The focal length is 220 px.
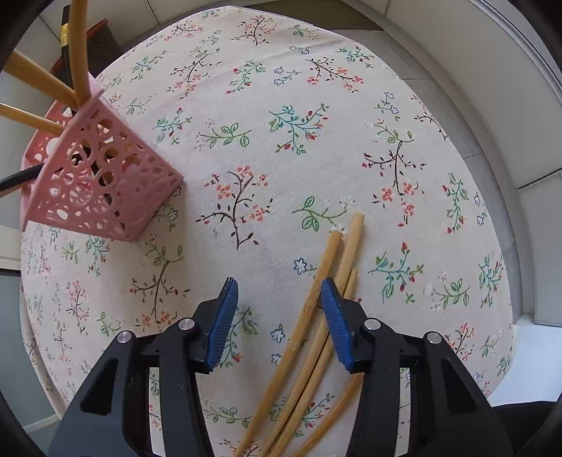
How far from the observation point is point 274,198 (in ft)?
0.466

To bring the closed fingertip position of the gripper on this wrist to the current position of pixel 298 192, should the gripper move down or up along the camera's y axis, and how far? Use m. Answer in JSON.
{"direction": "up", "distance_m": 0.060}

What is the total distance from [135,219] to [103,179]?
0.049 metres

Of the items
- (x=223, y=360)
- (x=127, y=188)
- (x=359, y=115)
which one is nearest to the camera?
(x=127, y=188)

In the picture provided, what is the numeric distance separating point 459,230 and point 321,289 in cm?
12.7

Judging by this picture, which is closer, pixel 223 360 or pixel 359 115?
pixel 223 360

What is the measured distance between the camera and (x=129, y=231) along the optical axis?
0.131m

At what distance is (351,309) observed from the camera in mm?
89

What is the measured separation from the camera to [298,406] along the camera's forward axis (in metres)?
0.115

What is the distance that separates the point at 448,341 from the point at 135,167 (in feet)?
0.835

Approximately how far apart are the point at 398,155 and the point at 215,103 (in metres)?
0.158

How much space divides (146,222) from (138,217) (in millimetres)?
11

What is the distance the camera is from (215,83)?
16.3 cm

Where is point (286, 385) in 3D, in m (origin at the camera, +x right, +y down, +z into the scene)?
(0.004, 0.106, 0.121)

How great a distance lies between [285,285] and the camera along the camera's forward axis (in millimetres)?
133

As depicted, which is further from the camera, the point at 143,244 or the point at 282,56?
the point at 282,56

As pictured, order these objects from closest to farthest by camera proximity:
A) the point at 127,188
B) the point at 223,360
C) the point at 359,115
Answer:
the point at 127,188 → the point at 223,360 → the point at 359,115

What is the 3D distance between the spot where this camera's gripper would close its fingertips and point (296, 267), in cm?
1.6

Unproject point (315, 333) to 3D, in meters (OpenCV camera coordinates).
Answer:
(0.022, 0.065, 0.125)

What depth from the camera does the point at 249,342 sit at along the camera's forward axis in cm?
12.8

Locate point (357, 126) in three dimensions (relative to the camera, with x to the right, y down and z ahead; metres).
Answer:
(0.060, -0.082, 0.149)

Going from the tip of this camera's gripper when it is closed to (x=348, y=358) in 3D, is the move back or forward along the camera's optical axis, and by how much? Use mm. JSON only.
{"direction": "back", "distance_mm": 65}

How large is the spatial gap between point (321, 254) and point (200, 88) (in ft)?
0.601

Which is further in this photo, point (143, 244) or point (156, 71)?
point (156, 71)

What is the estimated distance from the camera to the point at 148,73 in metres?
0.166

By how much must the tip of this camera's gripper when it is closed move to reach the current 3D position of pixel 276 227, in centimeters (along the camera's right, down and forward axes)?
(-0.2, -3.7, 0.8)

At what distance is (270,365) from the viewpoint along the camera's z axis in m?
0.124
